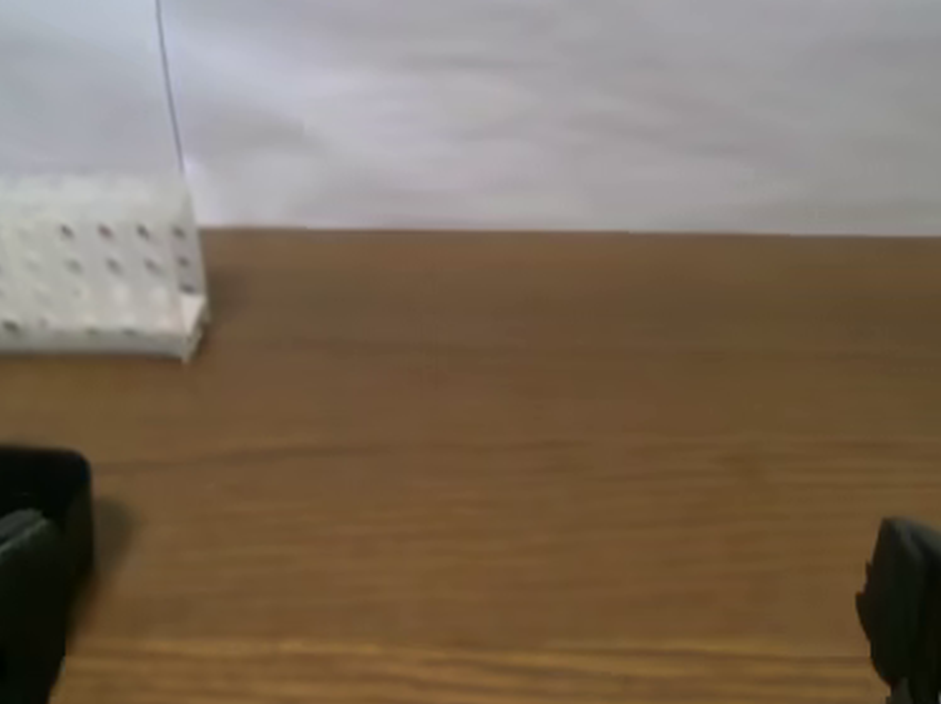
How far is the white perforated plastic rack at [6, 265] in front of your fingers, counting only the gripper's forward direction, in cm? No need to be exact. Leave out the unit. 33
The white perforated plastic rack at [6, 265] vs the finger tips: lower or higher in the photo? higher
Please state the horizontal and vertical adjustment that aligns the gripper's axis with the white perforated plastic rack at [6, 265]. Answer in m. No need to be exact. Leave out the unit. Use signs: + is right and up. (-0.26, -0.12)
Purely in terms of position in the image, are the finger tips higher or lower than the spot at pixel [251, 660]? higher
